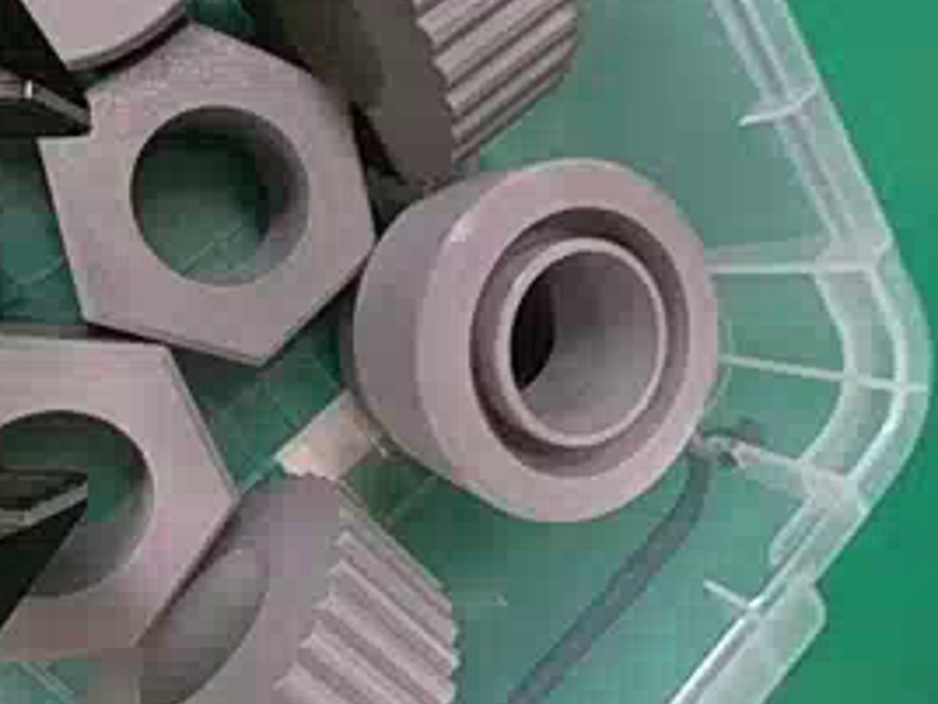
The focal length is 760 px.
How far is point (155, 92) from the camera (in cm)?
20.2
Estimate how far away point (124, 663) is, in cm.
22.1
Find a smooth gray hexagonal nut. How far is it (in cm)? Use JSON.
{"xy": [204, 85], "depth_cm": 20.7}
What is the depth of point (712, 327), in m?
0.221
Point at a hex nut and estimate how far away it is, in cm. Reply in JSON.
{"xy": [19, 373], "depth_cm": 19.3}
